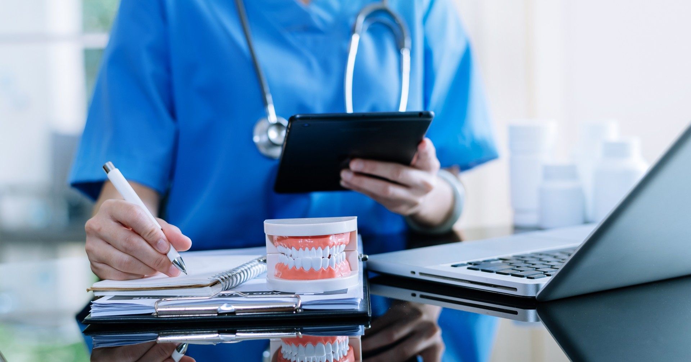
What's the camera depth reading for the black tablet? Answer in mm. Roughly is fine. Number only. 926
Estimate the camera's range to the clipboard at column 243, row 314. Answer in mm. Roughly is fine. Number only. 667
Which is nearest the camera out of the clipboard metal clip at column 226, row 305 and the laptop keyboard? clipboard metal clip
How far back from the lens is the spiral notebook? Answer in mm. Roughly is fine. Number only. 704
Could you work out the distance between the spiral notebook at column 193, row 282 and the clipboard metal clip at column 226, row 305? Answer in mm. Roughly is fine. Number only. 49
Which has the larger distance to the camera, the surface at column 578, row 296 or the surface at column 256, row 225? surface at column 256, row 225
